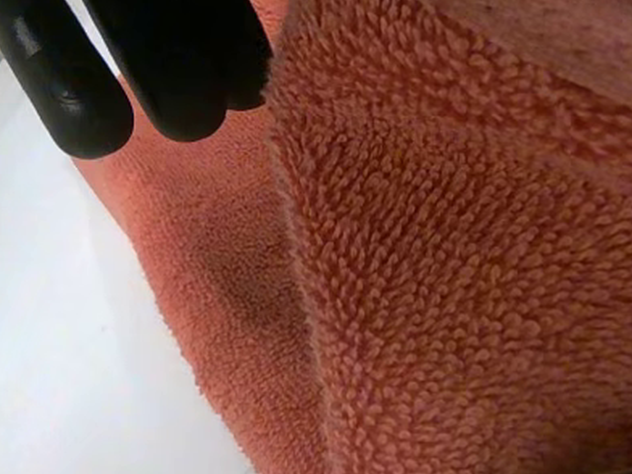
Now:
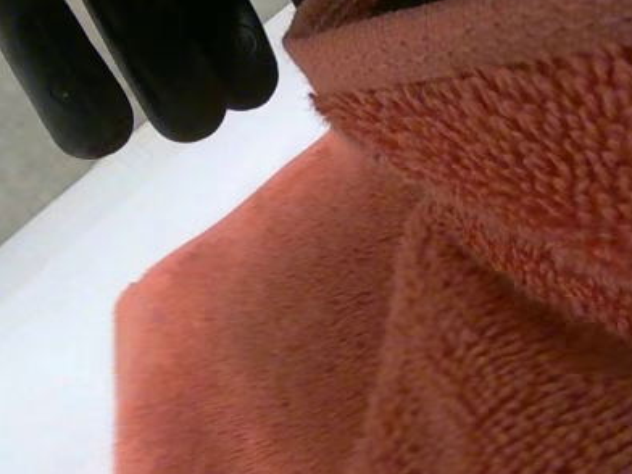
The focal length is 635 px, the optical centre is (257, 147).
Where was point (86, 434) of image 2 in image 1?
[72, 217]
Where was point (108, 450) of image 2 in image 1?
[93, 215]
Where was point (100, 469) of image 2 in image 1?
[92, 224]
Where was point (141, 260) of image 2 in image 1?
hidden
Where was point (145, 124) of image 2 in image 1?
hidden
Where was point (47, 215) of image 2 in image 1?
out of view
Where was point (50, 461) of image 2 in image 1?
[52, 242]
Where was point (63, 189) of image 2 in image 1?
out of view
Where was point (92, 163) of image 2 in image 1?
out of view
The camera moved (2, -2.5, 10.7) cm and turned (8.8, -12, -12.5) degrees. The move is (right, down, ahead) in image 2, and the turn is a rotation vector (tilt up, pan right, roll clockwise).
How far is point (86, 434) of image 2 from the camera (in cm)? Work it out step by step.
Same point in image 1: (72, 217)
Lens distortion: small
With the camera's turn undone = (72, 217) rotated by (-8.8, 12, 12.5) degrees = (185, 286)
Disparity in y = 286 - 434 = -148 px
Pixels from centre = 286 - 147 = 139 px
Depth = (focal length * move down - pixels from centre * move ahead) / disparity = (635 * (-2.5) - 139 * 10.7) / (-148) = (-1587.5 - 1487.3) / (-148) = -3074.8 / (-148) = 20.8 cm
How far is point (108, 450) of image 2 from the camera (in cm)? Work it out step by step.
Same point in image 1: (93, 215)
Lens distortion: small
With the camera's turn undone = (93, 215) rotated by (-8.8, 12, 12.5) degrees = (205, 289)
Disparity in y = 289 - 450 = -161 px
Pixels from centre = 289 - 147 = 142 px
Depth = (focal length * move down - pixels from centre * move ahead) / disparity = (635 * (-2.5) - 142 * 10.7) / (-161) = (-1587.5 - 1519.4) / (-161) = -3106.9 / (-161) = 19.3 cm
